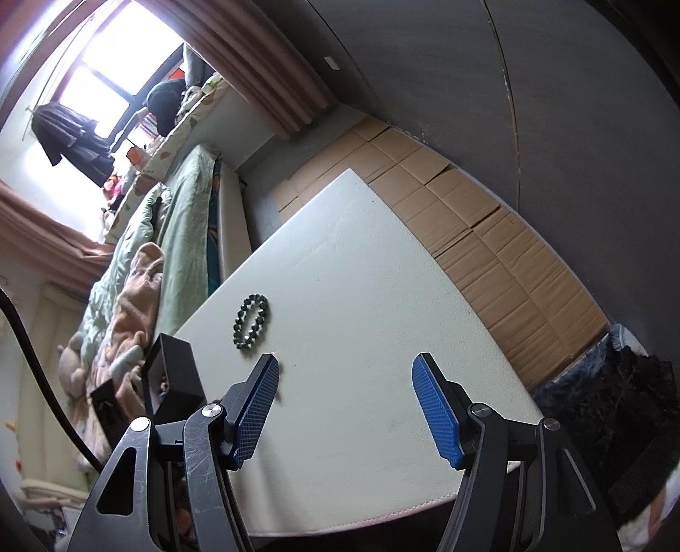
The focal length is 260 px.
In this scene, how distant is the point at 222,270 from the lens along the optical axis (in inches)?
29.12

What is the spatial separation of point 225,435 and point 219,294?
1.124 feet

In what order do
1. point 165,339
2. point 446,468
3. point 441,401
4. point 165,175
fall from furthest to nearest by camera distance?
1. point 165,175
2. point 165,339
3. point 446,468
4. point 441,401

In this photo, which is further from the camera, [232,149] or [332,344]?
[232,149]

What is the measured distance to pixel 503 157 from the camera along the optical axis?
47.5 cm

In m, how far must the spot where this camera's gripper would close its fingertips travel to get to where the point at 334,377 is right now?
0.099

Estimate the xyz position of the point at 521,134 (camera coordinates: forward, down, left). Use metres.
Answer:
(0.359, -0.313, -0.351)

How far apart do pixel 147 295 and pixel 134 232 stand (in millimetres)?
430

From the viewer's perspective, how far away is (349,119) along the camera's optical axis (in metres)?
1.223

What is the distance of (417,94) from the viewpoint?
1.942 feet

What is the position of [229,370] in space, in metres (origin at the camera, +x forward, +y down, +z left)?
(0.299, 0.099, 0.145)

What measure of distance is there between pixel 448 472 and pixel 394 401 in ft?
0.232

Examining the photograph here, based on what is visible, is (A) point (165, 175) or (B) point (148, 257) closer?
(B) point (148, 257)

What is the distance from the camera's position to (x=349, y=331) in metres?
0.230

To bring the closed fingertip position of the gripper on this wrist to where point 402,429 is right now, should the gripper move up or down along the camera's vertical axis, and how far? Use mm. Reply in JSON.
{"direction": "down", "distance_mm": 65}

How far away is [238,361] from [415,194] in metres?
0.745

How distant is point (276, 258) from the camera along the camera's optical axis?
1.069 feet

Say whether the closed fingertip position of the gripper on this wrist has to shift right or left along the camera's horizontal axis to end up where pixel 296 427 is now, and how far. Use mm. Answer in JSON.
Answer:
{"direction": "left", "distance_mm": 46}

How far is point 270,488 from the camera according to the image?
0.205 meters

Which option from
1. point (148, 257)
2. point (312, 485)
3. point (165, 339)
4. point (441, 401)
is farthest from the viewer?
point (148, 257)

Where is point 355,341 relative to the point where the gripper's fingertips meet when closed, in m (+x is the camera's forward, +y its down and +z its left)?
(0.094, 0.005, -0.008)

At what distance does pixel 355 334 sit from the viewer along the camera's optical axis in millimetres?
226

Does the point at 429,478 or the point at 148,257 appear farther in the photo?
the point at 148,257

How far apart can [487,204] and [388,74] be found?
0.527 metres

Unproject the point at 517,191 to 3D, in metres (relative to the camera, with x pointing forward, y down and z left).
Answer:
(0.518, -0.255, -0.438)

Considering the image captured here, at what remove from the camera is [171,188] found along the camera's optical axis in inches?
41.15

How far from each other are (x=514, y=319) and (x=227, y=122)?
5.741 feet
